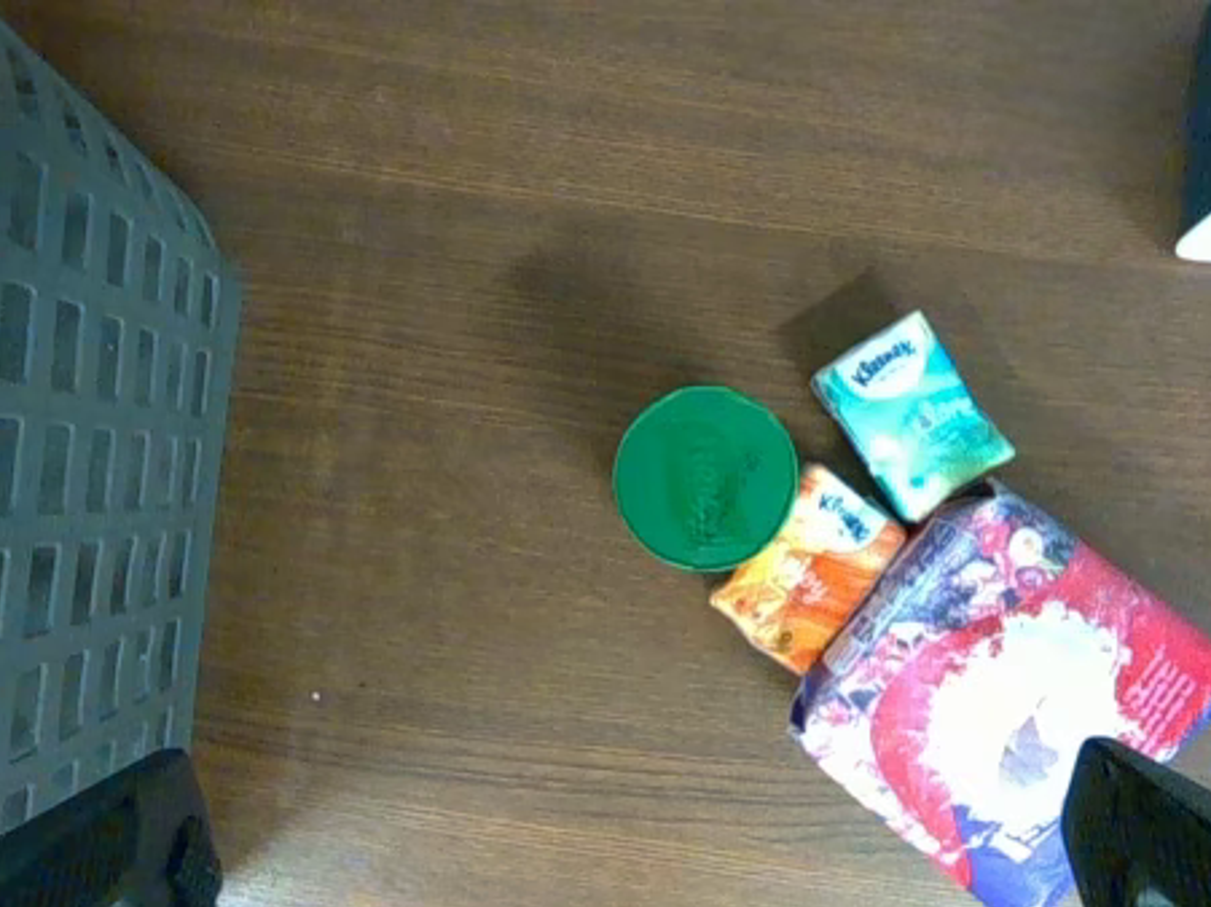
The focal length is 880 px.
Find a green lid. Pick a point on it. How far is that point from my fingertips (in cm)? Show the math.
Where the fingertips would meet: at (635, 793), depth ≈ 9.5 cm
Green lid: at (707, 470), depth ≈ 30.9 cm
Ahead = object depth - fingertip depth = 30.9 - 9.5 = 21.4 cm
Right of the fingertips ≈ 2.3 cm
Down from the fingertips ≈ -3.9 cm
Total distance = √(ahead² + right² + down²) = √(21.4² + 2.3² + (-3.9)²) = 21.9 cm
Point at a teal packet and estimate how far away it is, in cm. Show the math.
Location: (892, 393)
Opposite edges: (863, 345), (960, 486)
Span in the image = √((960 - 863)² + (486 - 345)²) = 171 px
Real span ≈ 7.1 cm
Distance from the camera = focal length × real span / span in the image = 880 × 7.1 / 171 = 36.5 cm
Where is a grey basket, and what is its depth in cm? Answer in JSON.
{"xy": [9, 293], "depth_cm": 23.9}
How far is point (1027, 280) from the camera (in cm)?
39.0
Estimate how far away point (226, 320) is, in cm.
38.9
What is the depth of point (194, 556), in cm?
38.2
